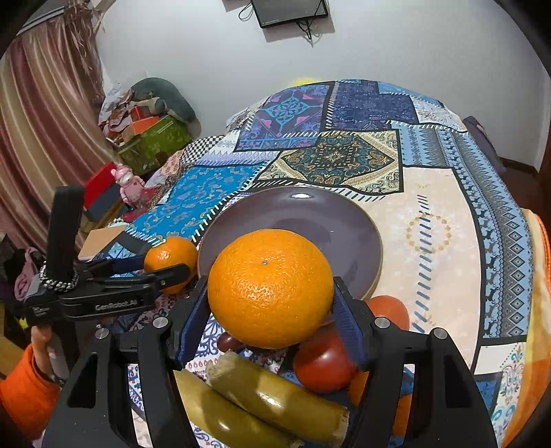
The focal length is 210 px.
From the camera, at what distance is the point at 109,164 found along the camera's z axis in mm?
807

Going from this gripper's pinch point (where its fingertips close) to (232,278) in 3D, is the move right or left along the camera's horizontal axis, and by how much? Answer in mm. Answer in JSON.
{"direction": "left", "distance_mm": 18}

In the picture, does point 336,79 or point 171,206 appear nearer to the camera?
point 171,206

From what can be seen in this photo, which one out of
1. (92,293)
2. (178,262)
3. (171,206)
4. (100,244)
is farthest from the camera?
(100,244)

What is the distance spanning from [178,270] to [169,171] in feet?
3.08

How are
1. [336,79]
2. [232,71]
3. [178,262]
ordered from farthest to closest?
1. [232,71]
2. [336,79]
3. [178,262]

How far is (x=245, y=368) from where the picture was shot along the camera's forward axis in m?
0.13

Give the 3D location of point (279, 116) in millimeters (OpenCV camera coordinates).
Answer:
(26, -276, 475)

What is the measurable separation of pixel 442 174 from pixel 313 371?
312 millimetres

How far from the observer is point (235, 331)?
89 millimetres

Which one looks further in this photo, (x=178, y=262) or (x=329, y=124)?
(x=329, y=124)

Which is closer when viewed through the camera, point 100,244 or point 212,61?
point 100,244

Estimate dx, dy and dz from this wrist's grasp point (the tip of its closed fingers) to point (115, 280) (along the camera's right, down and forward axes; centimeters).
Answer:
(-12.4, 0.5, 0.5)

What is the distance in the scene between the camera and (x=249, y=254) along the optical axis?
0.10 meters

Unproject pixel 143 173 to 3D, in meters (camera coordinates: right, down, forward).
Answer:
(-0.971, -0.427, 1.406)

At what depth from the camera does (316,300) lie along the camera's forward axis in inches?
3.56

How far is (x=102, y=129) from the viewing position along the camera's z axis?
48.70 inches

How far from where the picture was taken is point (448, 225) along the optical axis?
0.17 meters

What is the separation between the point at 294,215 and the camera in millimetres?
261

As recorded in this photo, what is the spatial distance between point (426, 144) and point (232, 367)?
433 mm

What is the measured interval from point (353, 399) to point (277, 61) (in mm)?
1457

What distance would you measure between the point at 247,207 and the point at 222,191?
4.50 inches

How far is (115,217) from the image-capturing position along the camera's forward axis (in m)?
0.82

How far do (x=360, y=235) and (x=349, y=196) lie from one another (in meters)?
0.08

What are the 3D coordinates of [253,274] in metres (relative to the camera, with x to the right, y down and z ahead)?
(-0.007, 0.020, 0.091)

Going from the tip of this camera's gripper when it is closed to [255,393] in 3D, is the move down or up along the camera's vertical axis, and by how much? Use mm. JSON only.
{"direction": "down", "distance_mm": 75}

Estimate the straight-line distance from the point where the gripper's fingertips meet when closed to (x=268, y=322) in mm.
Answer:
45
